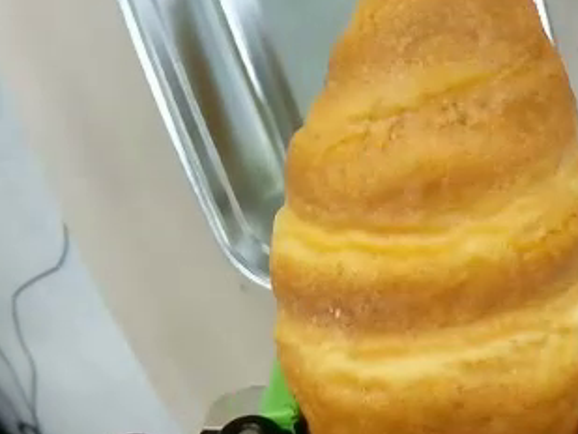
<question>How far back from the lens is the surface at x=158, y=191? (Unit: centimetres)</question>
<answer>30.3 centimetres</answer>
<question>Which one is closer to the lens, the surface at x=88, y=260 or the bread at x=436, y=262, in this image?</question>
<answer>the bread at x=436, y=262</answer>
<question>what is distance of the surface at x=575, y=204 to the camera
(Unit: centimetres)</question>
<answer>9.6 centimetres</answer>
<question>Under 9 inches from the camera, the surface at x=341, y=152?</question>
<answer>yes</answer>
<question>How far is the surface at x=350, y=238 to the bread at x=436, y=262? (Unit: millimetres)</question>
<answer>14 millimetres</answer>
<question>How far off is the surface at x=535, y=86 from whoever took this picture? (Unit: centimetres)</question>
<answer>9.4 centimetres</answer>
